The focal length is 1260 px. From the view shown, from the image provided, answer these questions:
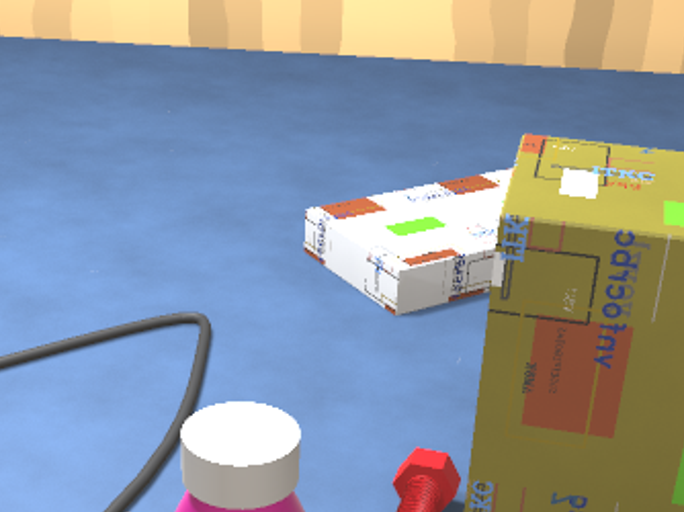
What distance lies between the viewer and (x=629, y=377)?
13.07 inches

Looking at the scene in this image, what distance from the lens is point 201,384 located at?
649 millimetres

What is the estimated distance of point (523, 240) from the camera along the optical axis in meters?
0.323

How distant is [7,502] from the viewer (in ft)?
1.793
